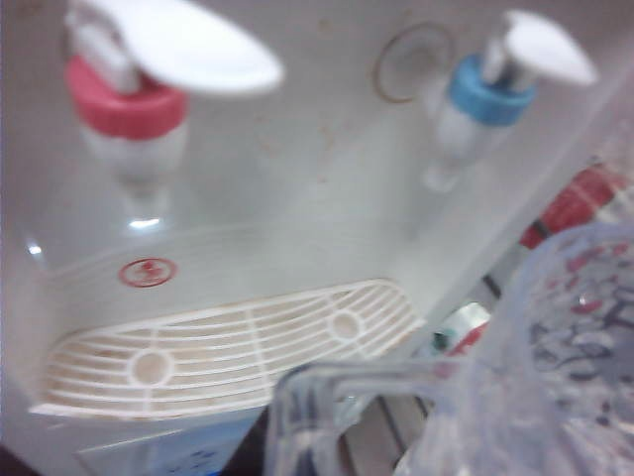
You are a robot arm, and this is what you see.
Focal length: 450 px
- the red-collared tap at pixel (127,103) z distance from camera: 9.4 centimeters.
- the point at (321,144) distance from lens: 19.7 centimeters.
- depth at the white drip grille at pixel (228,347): 27.2 centimeters.
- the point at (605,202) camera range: 47.4 centimeters.
